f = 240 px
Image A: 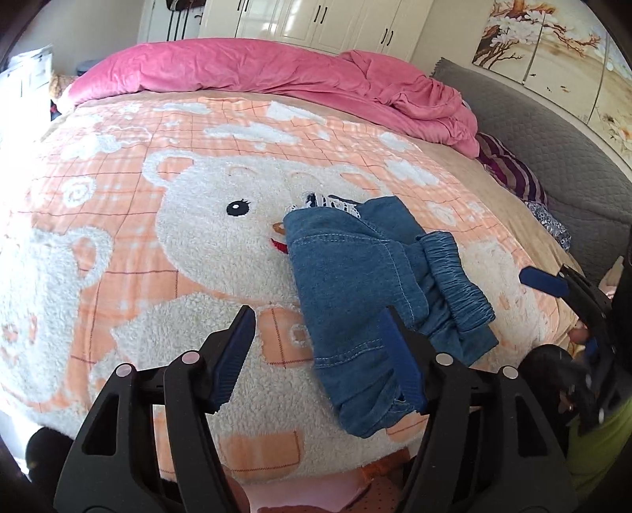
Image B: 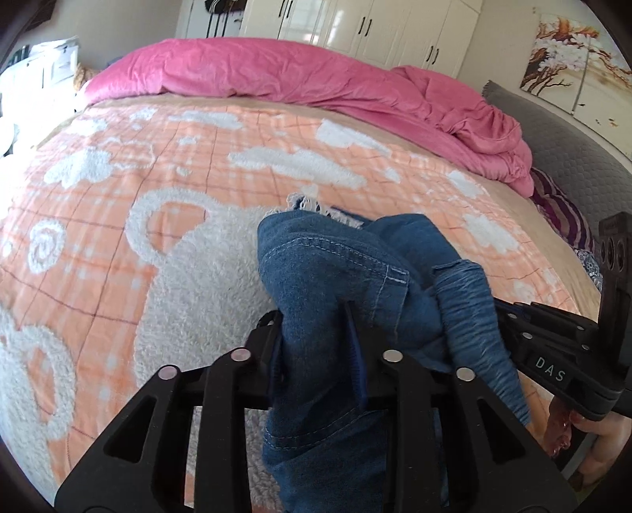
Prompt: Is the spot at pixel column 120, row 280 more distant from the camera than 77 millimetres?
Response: yes

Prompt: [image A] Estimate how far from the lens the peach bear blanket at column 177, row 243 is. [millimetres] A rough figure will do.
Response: 198 millimetres

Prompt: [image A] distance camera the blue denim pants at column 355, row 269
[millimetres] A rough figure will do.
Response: 175 millimetres

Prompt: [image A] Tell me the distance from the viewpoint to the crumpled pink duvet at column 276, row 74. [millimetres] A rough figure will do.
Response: 640 millimetres

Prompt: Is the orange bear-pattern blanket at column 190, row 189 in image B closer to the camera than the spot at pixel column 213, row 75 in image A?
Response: yes

